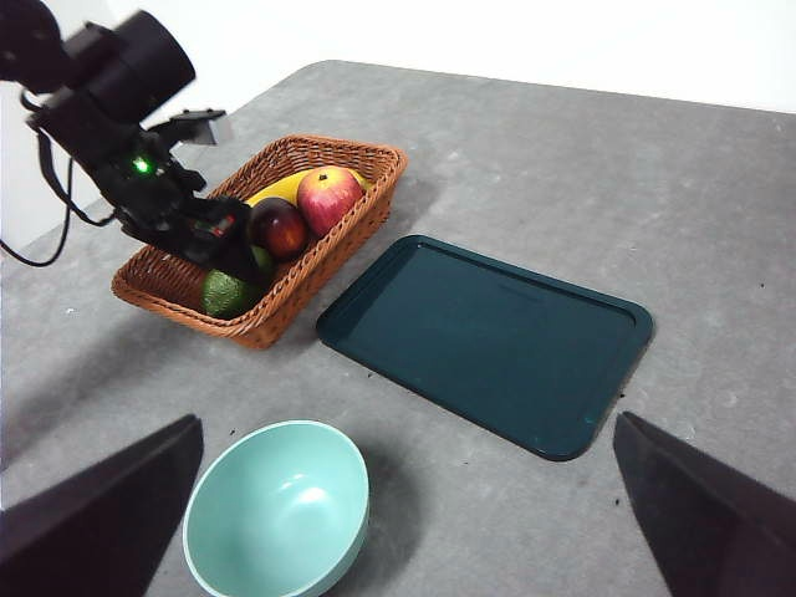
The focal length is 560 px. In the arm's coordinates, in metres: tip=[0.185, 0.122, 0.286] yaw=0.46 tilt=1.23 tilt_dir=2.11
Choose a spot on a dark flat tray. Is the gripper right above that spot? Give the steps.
Dark flat tray: at (485, 342)
Spot straight below the gripper: below the image
Error right in the image ~ 0.012 m
Error up in the image ~ 0.265 m
Image right, in the arm's axes = (cos(yaw), sin(yaw)) = (cos(0.46), sin(0.46)) = (0.896, 0.444)
Image up, in the arm's axes = (-sin(yaw), cos(yaw)) = (-0.444, 0.896)
Move = error right * image right + error up * image up = 0.012 * (0.896, 0.444) + 0.265 * (-0.444, 0.896) = (-0.107, 0.243) m
Target = tip + move = (0.185, 0.122) + (-0.107, 0.243) = (0.078, 0.365) m
Distance to move = sqrt((-0.107)**2 + 0.243**2) = 0.266 m
Lined up (within 0.02 m)? 0.266 >= 0.02, so no
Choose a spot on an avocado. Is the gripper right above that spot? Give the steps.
Avocado: at (226, 292)
Spot straight below the gripper: below the image
Error right in the image ~ -0.220 m
Error up in the image ~ 0.329 m
Image right, in the arm's axes = (cos(yaw), sin(yaw)) = (cos(0.46), sin(0.46)) = (0.896, 0.444)
Image up, in the arm's axes = (-sin(yaw), cos(yaw)) = (-0.444, 0.896)
Move = error right * image right + error up * image up = -0.220 * (0.896, 0.444) + 0.329 * (-0.444, 0.896) = (-0.343, 0.197) m
Target = tip + move = (0.185, 0.122) + (-0.343, 0.197) = (-0.158, 0.319) m
Distance to move = sqrt((-0.343)**2 + 0.197**2) = 0.396 m
Lined up (within 0.02 m)? 0.396 >= 0.02, so no
